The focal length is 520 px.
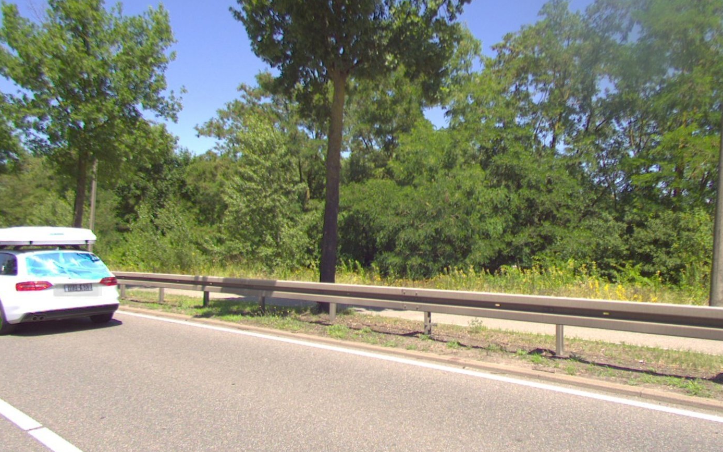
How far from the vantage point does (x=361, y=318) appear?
9832mm

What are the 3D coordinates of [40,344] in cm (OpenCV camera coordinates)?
(-478, 173, 813)

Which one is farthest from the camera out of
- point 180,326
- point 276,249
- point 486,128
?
point 276,249

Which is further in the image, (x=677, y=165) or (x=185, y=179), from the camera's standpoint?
(x=185, y=179)

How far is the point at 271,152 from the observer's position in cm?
2348

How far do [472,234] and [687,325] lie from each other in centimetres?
1342

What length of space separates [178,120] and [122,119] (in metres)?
1.82

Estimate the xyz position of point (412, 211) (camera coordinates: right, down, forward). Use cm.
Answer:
(187, -50, 1888)

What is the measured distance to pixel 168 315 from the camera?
10758 millimetres

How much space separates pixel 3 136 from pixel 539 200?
24500 mm

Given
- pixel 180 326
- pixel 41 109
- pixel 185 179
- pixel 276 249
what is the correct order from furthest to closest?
pixel 185 179 > pixel 276 249 > pixel 41 109 > pixel 180 326

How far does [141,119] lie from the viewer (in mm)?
17809

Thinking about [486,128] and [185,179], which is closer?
[486,128]

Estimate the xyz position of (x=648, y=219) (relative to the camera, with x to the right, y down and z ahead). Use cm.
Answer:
(952, -22, 1661)

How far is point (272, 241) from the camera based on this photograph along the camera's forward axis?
2347cm

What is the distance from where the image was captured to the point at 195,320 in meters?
10.1

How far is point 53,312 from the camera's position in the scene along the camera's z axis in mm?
7860

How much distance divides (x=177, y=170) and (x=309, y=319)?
38.2m

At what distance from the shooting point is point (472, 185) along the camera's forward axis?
18314 millimetres

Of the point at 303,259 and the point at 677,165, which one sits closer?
the point at 677,165

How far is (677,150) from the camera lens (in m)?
17.5

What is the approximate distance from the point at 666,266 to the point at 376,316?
10740 millimetres

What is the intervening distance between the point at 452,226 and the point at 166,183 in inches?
1273
